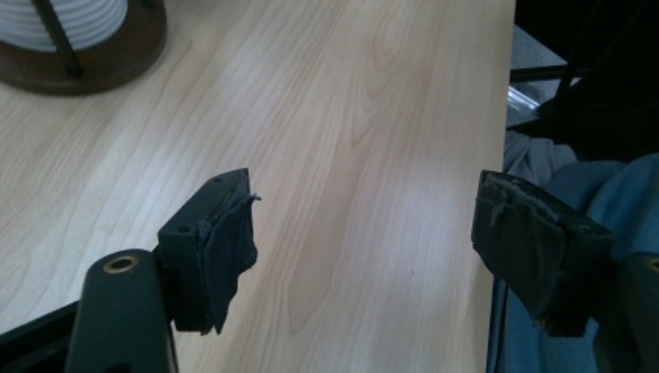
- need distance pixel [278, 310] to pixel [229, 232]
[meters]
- Roughly 0.116 meters
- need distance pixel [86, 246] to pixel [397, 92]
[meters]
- Roughly 0.229 meters
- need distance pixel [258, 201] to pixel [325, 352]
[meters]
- Roughly 0.092 meters
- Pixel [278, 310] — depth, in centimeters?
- Roughly 18.3 centimeters
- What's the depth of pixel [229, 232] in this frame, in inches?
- Roughly 3.2 inches
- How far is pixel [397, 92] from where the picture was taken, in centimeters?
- Roughly 27.1 centimeters
